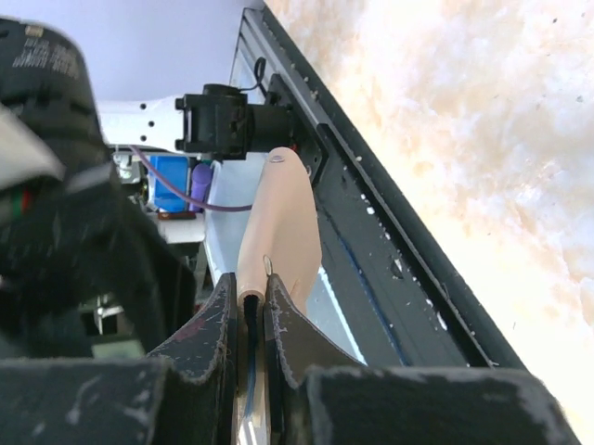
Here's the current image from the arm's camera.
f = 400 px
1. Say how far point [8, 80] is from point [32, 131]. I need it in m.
Straight line: 0.032 m.
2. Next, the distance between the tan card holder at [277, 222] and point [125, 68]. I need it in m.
It comes to 0.693 m.
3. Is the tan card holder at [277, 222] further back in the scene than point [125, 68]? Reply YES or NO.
NO.
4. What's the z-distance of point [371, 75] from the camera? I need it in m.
It's roughly 0.393 m from the lens.
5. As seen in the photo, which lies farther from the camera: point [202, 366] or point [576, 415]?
Point [576, 415] lies farther out.
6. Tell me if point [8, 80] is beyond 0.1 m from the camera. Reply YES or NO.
YES.
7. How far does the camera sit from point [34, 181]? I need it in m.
It's about 0.125 m away.
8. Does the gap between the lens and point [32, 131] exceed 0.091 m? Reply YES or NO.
YES.
